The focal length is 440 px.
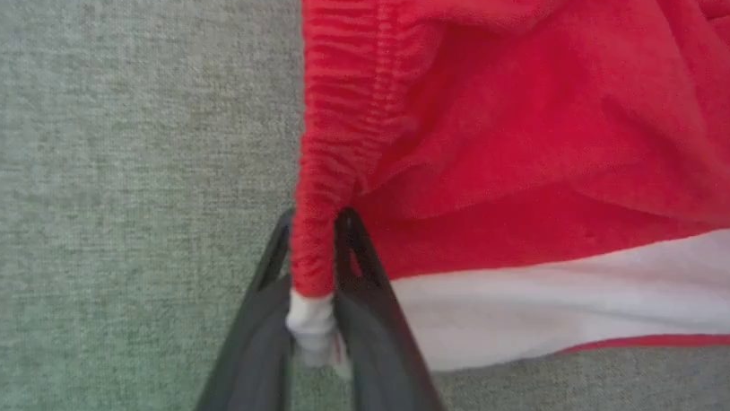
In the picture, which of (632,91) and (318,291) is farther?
(632,91)

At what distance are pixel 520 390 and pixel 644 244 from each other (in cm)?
6.3

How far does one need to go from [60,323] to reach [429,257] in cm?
9.1

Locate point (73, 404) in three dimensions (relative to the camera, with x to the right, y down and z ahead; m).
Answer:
(-0.064, 0.044, 0.093)

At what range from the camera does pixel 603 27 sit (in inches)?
4.86

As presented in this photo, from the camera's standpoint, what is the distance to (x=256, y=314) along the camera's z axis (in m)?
0.073

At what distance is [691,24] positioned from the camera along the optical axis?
0.468ft

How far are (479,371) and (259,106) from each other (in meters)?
0.095

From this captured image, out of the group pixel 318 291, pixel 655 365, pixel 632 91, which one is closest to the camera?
pixel 318 291

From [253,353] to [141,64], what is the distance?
0.078m

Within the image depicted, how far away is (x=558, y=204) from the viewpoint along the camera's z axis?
0.136 m

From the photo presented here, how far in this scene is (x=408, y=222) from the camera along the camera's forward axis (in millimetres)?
120

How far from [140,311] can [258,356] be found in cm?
4.8

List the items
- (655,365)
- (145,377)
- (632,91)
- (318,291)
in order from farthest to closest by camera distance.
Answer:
1. (655,365)
2. (632,91)
3. (145,377)
4. (318,291)

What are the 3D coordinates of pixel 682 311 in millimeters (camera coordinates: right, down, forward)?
(104, 35, 148)

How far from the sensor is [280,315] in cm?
7.5

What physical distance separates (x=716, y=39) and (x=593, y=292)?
95 mm

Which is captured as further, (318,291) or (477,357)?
(477,357)

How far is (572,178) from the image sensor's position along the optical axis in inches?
5.19

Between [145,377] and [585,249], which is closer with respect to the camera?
[145,377]

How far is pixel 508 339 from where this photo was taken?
0.433ft

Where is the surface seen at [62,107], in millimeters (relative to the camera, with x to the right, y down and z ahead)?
(-70, -23, 96)

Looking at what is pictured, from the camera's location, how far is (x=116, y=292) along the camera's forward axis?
0.097m
